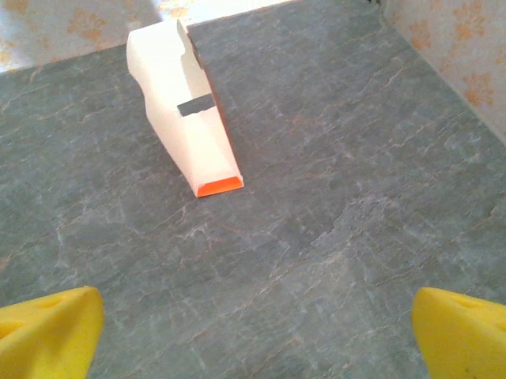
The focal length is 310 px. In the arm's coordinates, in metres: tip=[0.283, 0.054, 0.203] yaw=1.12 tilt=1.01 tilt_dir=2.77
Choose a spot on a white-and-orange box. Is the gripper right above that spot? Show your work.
White-and-orange box: at (186, 118)
Going straight down, the gripper lands at: (285, 350)
Gap right in the image ≈ -0.078 m
Gap up in the image ≈ 0.182 m
Image right, in the arm's axes = (cos(yaw), sin(yaw)) = (cos(1.12), sin(1.12)) = (0.436, 0.900)
Image up, in the arm's axes = (-sin(yaw), cos(yaw)) = (-0.900, 0.436)
Move = gap right * image right + gap up * image up = -0.078 * (0.436, 0.900) + 0.182 * (-0.900, 0.436) = (-0.198, 0.009) m
Goal = tip + move = (0.283, 0.054) + (-0.198, 0.009) = (0.085, 0.063) m
Distance to move = sqrt((-0.198)^2 + 0.009^2) = 0.198 m
Lined up (within 0.02 m)? 0.198 >= 0.02, so no
